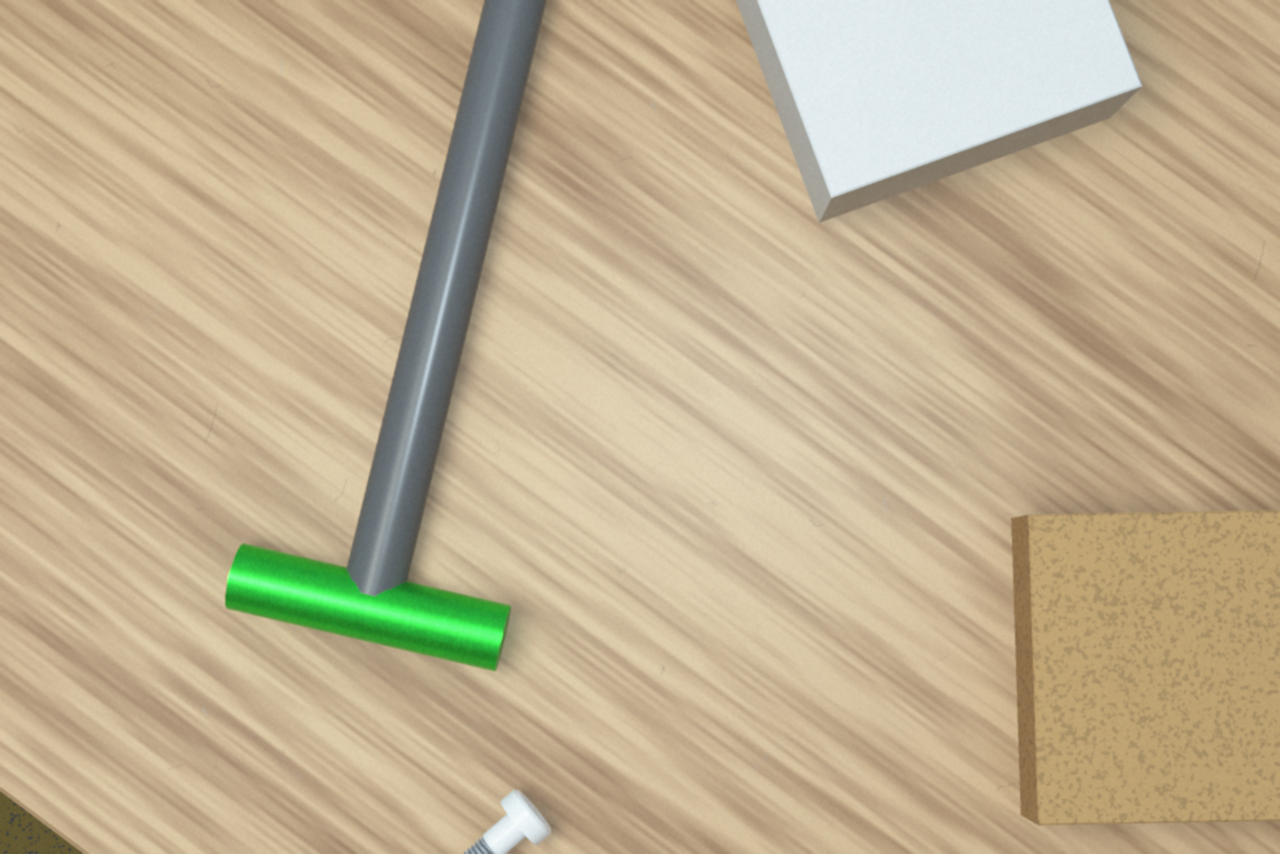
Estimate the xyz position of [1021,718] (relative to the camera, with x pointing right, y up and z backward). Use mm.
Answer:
(152, -116, -845)

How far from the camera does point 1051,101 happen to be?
81.7 cm

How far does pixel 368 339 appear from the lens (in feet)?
2.840

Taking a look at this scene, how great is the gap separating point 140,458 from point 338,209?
130 millimetres

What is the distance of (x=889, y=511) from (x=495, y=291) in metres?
0.184

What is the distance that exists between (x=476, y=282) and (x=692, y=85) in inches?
4.84

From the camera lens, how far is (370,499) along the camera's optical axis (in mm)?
838

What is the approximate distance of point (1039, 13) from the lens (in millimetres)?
820

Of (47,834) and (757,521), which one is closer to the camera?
(757,521)

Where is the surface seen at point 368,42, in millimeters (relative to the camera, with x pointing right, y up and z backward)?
(-112, 159, -876)

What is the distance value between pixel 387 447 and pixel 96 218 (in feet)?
0.518

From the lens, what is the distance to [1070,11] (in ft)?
2.690

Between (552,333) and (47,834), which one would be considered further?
(47,834)

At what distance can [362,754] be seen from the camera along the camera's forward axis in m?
0.852

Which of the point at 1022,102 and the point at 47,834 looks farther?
the point at 47,834

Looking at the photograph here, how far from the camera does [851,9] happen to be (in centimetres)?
82.0

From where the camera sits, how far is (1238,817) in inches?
32.00

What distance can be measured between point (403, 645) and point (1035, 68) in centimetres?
33.4

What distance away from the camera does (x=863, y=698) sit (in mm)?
855

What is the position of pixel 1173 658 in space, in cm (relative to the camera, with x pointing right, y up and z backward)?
(20.6, -8.9, -81.7)

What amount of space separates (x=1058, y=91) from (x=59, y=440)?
0.423 metres
